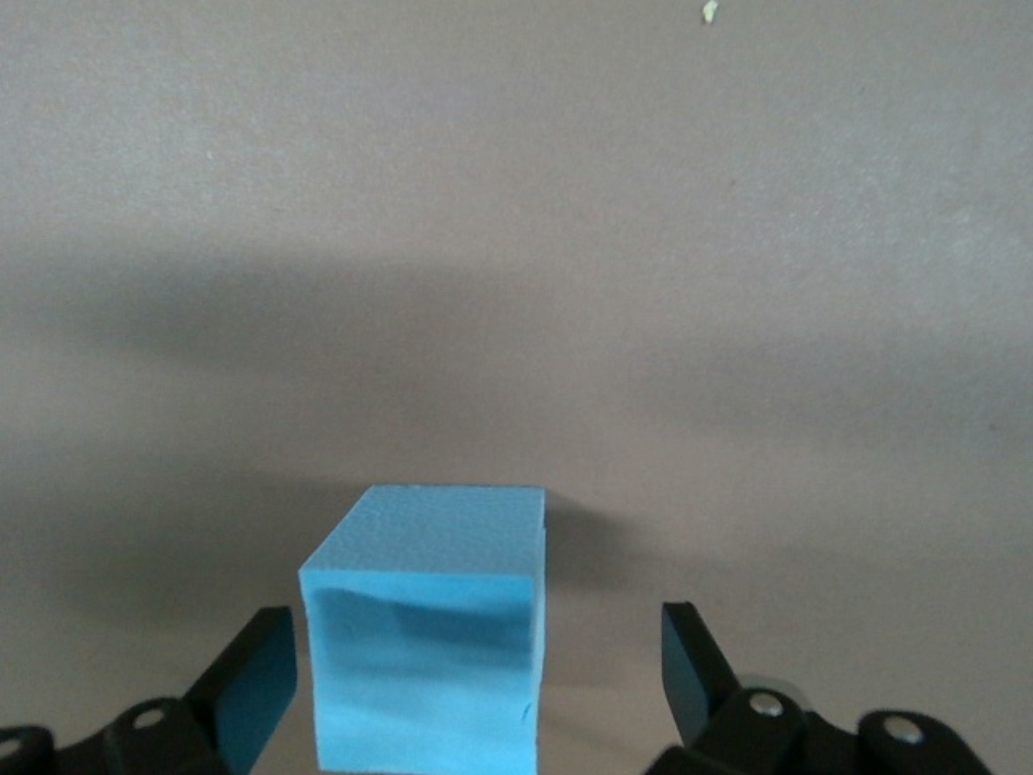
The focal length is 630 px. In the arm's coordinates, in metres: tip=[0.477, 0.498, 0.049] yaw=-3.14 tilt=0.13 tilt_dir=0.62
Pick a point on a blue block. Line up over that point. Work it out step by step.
Blue block: pixel (425, 628)
Spot straight below the gripper: (479, 617)
Gap right in the picture: about -0.010 m
Gap up in the picture: about 0.009 m
Picture right, in the arm's axes = (cos(yaw), sin(yaw)) = (cos(-3.14), sin(-3.14)) = (-1.000, -0.002)
Picture up, in the arm's axes = (-sin(yaw), cos(yaw)) = (0.002, -1.000)
Move = gap right * picture right + gap up * picture up = -0.010 * (-1.000, -0.002) + 0.009 * (0.002, -1.000) = (0.010, -0.009) m
New position = tip + move = (0.477, 0.498) + (0.010, -0.009) = (0.487, 0.489) m
Length of the move = sqrt(0.010^2 + (-0.009)^2) = 0.013 m
Lined up before moving (within 0.02 m)? 0.013 < 0.02, so yes
